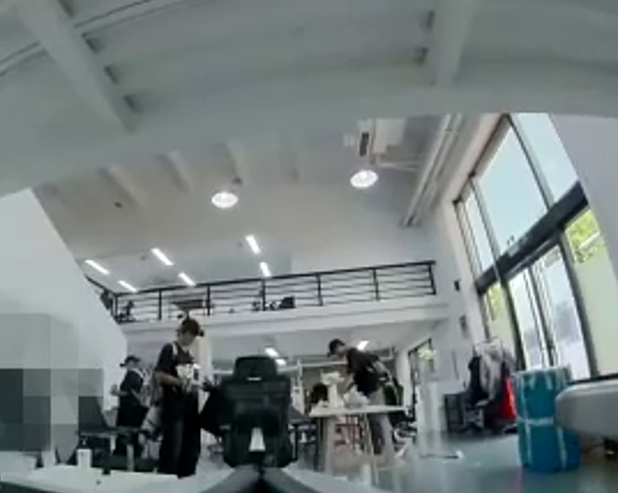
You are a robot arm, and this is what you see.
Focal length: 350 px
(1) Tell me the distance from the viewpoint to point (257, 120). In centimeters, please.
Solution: 198.3
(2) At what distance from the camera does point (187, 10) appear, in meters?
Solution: 1.580
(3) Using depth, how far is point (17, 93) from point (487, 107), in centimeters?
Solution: 292.3
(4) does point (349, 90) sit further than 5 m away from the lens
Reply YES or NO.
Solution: NO
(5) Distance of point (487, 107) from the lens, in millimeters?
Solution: 2040
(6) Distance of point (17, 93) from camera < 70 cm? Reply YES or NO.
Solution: NO
